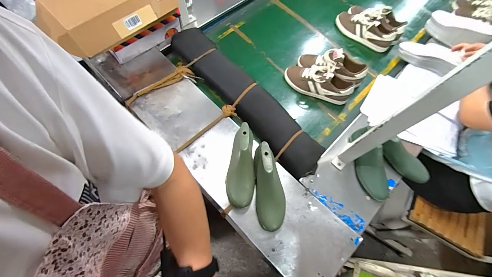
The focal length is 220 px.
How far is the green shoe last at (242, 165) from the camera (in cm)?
69.1
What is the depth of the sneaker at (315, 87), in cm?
88.0
